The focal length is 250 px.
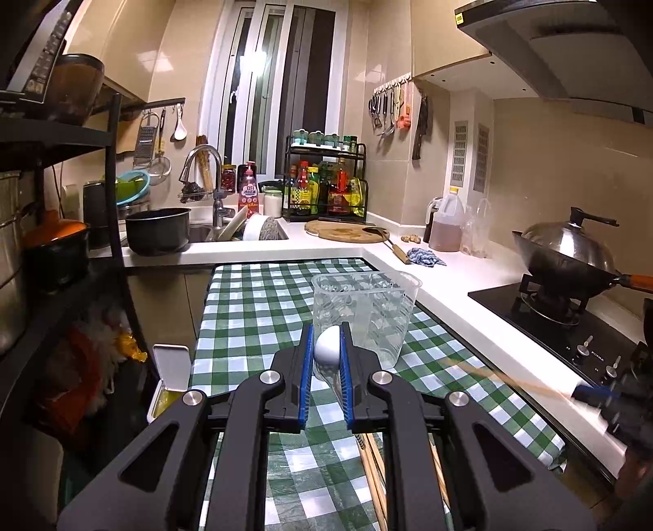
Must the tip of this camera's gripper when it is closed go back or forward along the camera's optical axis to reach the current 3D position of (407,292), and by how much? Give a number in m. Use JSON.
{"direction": "forward", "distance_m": 0.205}

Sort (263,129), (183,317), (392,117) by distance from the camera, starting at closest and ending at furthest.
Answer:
1. (183,317)
2. (392,117)
3. (263,129)

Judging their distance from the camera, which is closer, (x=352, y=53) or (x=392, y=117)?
(x=392, y=117)

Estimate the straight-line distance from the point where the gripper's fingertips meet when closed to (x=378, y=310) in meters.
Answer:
0.214

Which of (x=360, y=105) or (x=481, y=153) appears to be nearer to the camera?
(x=481, y=153)

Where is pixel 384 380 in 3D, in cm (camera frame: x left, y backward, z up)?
(-1.9, -7.8, -3.9)

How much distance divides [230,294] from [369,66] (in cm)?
136.6

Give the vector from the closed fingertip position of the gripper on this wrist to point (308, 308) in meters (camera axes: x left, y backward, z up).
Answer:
(0.041, -0.409, -0.058)

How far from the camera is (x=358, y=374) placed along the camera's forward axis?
0.085 m

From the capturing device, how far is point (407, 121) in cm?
84.5

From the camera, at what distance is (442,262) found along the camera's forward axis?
0.749m

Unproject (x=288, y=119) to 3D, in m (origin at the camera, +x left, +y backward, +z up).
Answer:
(0.216, -1.202, 0.805)

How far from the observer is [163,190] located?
1.030 meters

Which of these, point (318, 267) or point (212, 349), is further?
point (318, 267)

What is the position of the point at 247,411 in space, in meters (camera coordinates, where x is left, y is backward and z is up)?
(0.024, -0.062, -0.043)

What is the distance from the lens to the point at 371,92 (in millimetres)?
1091

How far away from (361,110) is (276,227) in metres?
0.845

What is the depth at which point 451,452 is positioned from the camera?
5.1 centimetres

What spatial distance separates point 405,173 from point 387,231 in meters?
0.252

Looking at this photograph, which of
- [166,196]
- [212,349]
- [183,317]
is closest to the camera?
[212,349]

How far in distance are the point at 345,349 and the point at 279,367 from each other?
30mm

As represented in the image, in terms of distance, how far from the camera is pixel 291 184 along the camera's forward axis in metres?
1.136

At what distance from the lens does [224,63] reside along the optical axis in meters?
0.981

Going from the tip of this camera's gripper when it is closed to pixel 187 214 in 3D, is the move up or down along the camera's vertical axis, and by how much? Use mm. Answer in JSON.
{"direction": "up", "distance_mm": 186}

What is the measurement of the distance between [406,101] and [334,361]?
1065 mm

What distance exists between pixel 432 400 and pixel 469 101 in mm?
1143

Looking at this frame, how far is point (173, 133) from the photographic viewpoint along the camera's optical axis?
94.6 centimetres
